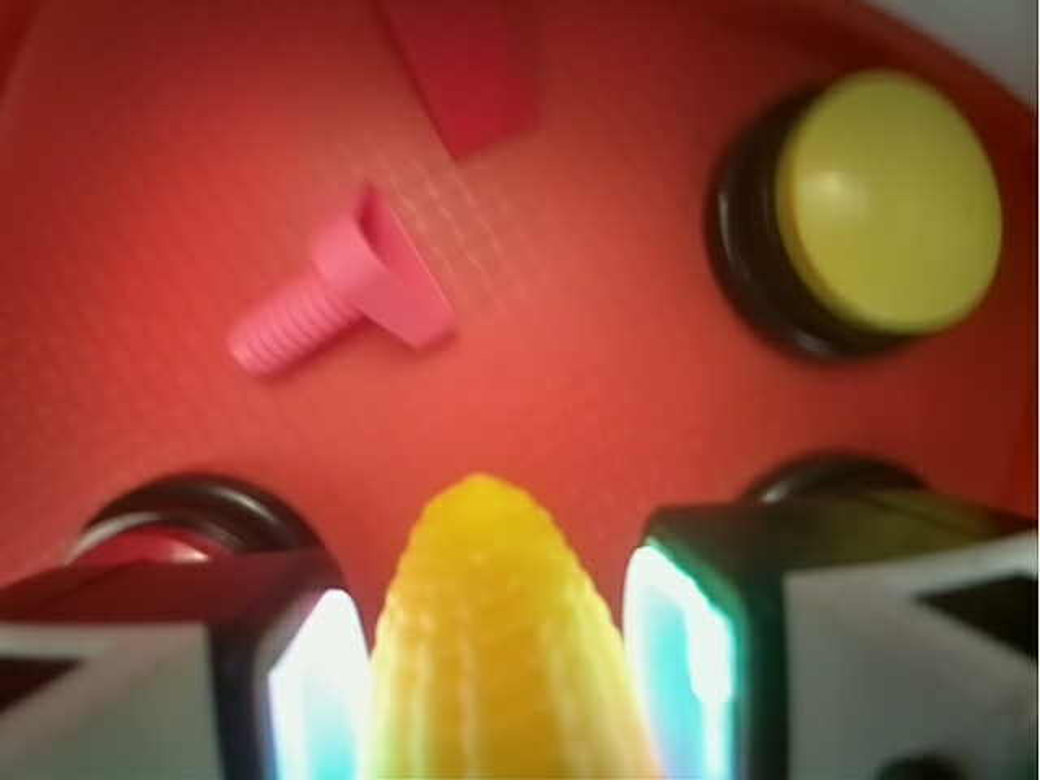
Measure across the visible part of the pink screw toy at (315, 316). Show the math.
True size ≈ 6.2 cm
Edge pixels: (240, 363), (417, 253)
Size in the image = √((417 − 240)² + (363 − 253)²) = 208 px
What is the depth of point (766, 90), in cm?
16.4
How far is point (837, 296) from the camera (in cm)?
14.1
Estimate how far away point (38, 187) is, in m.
0.155
